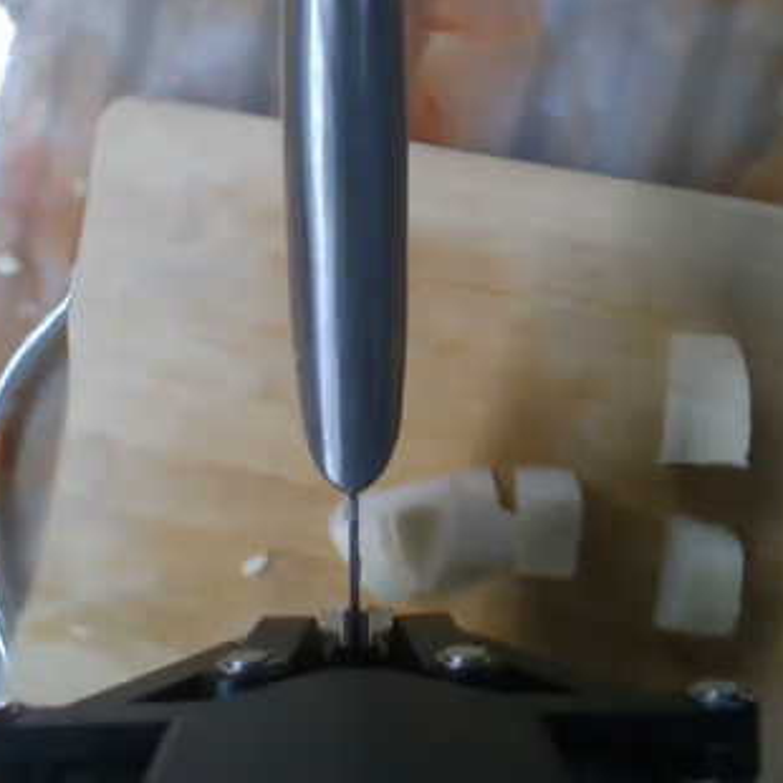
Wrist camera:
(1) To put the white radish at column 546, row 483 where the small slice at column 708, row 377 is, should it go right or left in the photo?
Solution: Right
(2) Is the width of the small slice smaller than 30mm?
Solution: Yep
